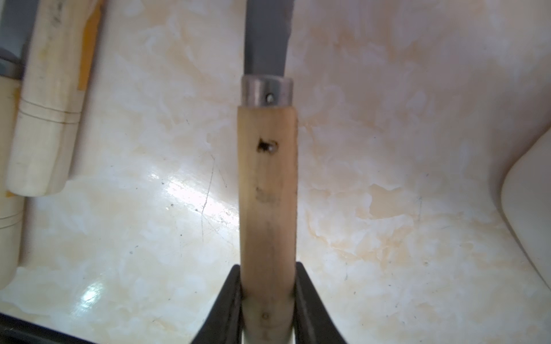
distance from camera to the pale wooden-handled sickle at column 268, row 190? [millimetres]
66

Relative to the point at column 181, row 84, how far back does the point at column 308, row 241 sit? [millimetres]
33

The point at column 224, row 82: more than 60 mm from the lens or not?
Yes

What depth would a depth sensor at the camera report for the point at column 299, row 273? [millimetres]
87

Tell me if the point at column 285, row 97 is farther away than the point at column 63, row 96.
No

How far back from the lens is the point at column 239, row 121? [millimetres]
64

